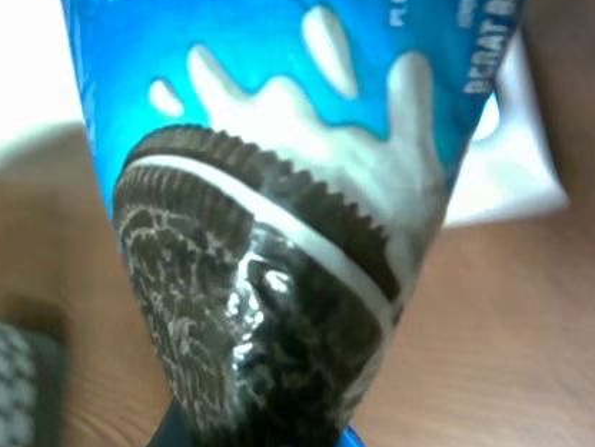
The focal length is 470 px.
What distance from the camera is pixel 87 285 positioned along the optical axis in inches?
19.77

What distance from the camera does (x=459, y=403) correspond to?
0.868ft

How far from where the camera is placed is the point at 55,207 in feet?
1.88

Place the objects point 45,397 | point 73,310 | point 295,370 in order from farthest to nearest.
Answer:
point 73,310, point 45,397, point 295,370

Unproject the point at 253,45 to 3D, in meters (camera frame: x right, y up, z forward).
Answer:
(-0.006, 0.025, 0.064)

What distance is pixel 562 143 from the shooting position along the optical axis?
25.0 centimetres

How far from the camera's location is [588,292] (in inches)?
9.35

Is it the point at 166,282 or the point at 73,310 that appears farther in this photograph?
the point at 73,310

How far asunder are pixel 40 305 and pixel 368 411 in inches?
18.16

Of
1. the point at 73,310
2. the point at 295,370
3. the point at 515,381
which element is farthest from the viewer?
the point at 73,310

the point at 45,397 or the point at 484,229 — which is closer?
the point at 484,229

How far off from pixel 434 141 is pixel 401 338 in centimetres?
23.5

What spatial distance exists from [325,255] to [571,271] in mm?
219

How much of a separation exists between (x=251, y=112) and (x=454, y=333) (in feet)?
0.77

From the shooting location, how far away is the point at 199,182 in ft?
0.22

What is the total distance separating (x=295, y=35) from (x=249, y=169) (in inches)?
0.77

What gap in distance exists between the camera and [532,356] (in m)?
0.25

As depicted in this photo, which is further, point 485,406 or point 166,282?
point 485,406

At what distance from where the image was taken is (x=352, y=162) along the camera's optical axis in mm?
67

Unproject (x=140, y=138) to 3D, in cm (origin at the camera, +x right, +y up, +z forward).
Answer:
(-2.5, 1.3, 7.0)

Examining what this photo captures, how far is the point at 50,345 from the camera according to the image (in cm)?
50.5

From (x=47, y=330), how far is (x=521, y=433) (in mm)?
517

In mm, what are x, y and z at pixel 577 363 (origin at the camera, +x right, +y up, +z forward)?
(130, -65, 237)
